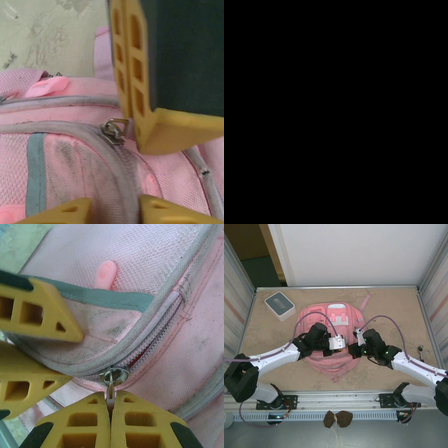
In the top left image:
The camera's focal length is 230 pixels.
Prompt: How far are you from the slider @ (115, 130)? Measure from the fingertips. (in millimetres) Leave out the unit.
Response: 31

